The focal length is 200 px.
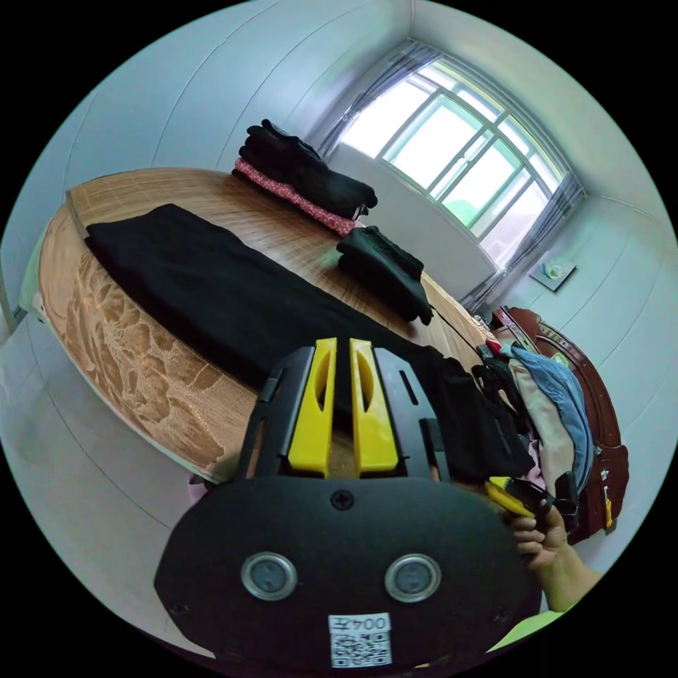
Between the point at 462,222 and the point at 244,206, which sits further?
the point at 462,222

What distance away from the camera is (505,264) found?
3.017 meters

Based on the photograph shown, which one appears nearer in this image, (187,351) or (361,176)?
(187,351)

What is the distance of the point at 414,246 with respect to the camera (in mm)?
3249

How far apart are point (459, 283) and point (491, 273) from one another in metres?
0.760

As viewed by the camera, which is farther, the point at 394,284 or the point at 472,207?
the point at 472,207

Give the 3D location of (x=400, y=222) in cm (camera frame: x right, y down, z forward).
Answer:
(107.5, -219.5, 306.7)

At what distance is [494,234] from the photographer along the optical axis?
2.828 metres

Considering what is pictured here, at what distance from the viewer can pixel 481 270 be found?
321.4 centimetres

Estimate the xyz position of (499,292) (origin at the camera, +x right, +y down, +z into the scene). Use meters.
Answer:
(3.296, -1.100, 3.254)

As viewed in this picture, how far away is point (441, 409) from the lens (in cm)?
47.5

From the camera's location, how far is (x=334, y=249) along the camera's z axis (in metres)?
0.877

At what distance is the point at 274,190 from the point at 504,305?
14.060 feet

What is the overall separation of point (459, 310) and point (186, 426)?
278.3cm

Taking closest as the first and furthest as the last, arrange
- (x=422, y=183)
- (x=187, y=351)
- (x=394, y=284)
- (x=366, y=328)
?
1. (x=187, y=351)
2. (x=366, y=328)
3. (x=394, y=284)
4. (x=422, y=183)

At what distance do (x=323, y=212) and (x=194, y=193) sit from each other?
0.677 metres

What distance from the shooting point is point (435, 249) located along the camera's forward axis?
10.537ft

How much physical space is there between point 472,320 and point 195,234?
3126 millimetres

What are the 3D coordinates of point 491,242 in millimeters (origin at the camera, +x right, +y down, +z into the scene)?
(2996, -2042, 2937)

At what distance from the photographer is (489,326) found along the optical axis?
2.984 metres

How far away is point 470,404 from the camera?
0.526m

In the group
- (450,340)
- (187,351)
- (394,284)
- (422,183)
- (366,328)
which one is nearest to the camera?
(187,351)

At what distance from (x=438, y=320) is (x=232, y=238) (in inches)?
46.30
